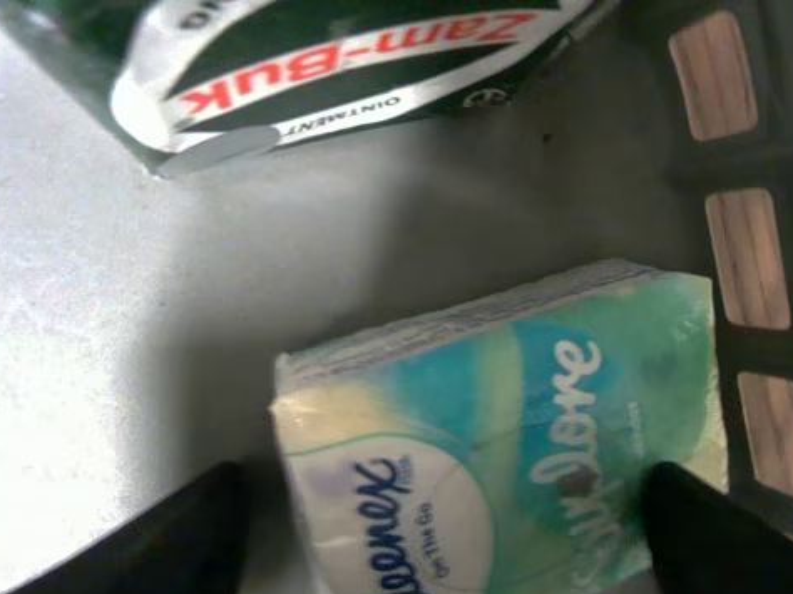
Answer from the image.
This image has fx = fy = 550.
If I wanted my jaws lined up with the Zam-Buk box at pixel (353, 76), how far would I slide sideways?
1.0 centimeters left

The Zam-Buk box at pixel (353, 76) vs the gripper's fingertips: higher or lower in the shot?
higher

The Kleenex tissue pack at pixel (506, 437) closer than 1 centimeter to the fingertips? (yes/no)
no

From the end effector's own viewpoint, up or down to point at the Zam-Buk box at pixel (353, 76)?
up

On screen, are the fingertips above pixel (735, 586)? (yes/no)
yes

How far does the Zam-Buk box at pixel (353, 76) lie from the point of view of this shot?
6.9 centimeters

